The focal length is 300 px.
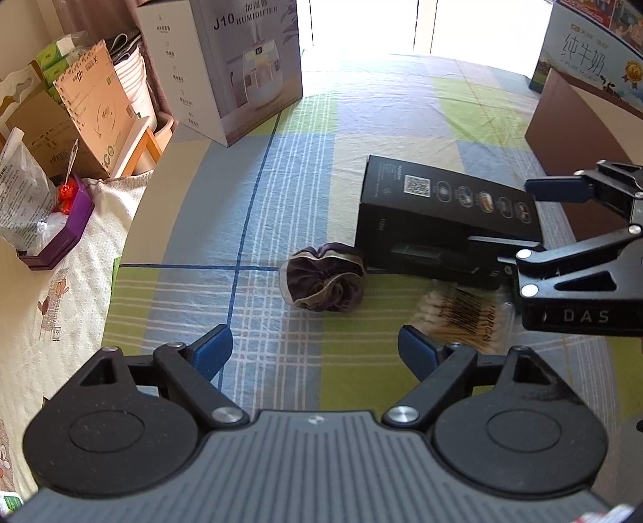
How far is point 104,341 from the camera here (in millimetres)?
210

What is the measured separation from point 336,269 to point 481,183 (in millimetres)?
114

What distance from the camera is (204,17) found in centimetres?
18.5

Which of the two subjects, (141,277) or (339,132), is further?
(339,132)

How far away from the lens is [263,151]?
0.311 metres

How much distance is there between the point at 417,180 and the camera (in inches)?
6.96

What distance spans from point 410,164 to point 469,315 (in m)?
0.112

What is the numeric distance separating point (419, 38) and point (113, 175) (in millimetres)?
1551

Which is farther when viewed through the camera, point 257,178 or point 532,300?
point 257,178

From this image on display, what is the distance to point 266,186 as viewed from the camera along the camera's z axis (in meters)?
0.285

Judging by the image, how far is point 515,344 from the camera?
0.196 m

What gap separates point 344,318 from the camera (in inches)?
8.58

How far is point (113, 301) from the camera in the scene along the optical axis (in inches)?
9.05

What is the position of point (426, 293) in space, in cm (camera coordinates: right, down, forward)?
(7.9, 2.6, 20.2)

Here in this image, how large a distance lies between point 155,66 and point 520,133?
494 millimetres

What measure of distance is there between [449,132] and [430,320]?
9.94 inches

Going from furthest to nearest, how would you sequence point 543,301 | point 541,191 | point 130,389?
point 541,191 → point 543,301 → point 130,389

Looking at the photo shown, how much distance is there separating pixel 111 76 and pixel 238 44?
984mm

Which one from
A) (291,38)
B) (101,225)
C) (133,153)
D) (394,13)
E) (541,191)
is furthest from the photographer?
(394,13)

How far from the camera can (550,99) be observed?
24.1 cm

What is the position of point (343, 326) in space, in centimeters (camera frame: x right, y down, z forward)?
(2.0, 5.1, 21.5)

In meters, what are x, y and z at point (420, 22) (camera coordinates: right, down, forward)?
(0.539, -1.199, 1.118)

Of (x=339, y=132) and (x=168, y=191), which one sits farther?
(x=339, y=132)
